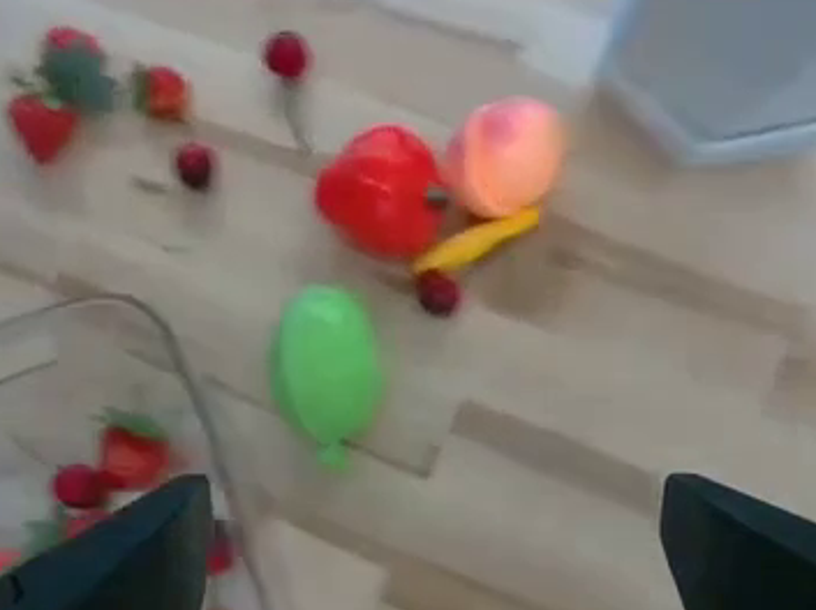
The horizontal direction the round green pebbled plastic fruit @ (327,354) must move in the image to reach the red fruit @ (45,123) is left.
The vertical direction in the picture that takes the red fruit @ (45,123) to the round green pebbled plastic fruit @ (327,354) is down.
